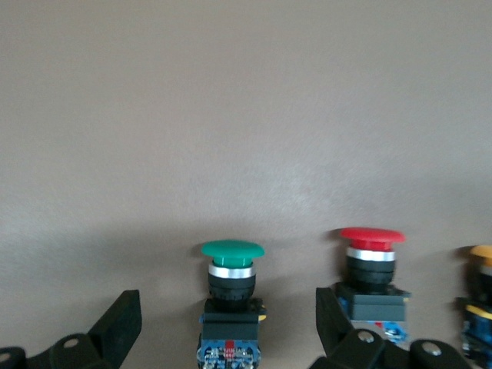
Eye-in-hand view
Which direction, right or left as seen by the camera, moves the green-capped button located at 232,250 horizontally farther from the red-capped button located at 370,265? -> left
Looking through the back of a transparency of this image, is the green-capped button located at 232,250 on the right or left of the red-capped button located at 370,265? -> right
